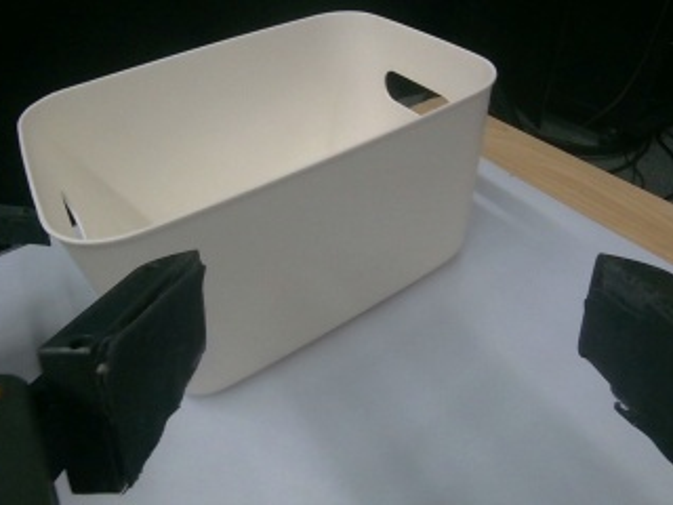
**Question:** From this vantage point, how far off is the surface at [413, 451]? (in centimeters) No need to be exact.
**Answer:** roughly 26 cm

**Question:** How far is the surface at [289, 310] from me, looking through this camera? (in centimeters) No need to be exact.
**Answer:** roughly 27 cm

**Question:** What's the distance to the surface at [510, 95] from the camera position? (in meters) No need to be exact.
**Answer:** roughly 1.47 m

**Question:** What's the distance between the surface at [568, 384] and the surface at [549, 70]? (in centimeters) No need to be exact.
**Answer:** roughly 133 cm

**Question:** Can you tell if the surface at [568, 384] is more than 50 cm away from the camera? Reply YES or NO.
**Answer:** NO

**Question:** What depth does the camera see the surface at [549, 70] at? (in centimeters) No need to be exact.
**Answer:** roughly 134 cm

